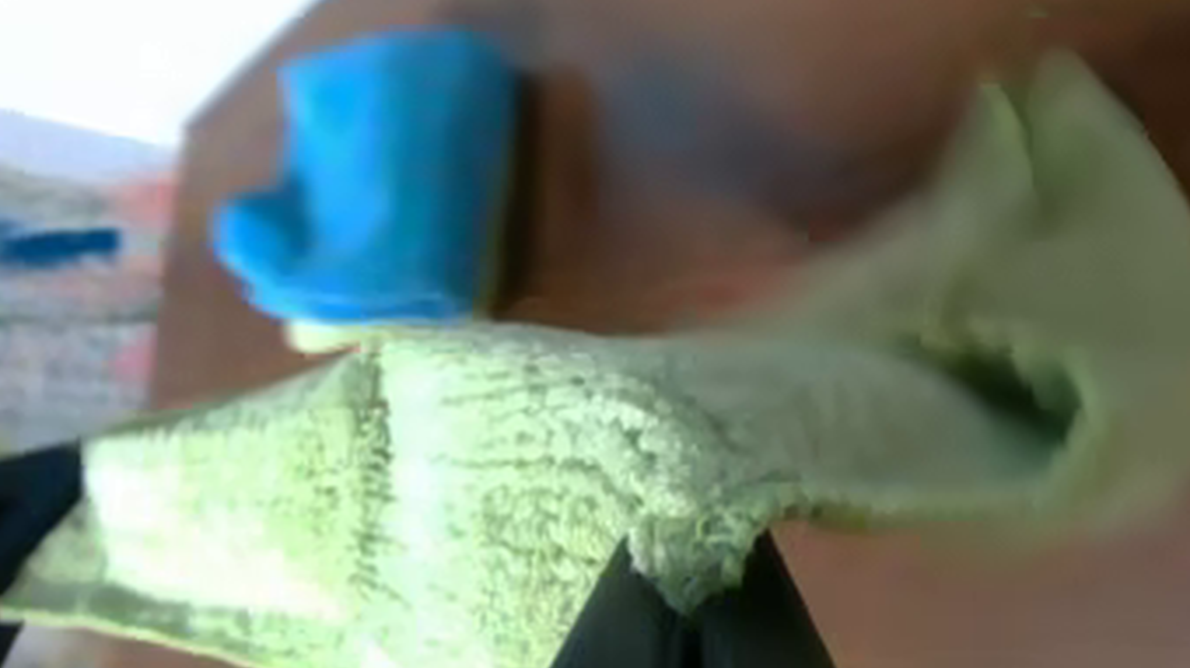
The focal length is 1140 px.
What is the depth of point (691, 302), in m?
0.422
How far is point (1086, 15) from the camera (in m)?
0.314
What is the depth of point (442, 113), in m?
0.519
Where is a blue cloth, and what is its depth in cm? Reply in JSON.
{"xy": [358, 246], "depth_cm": 51.6}
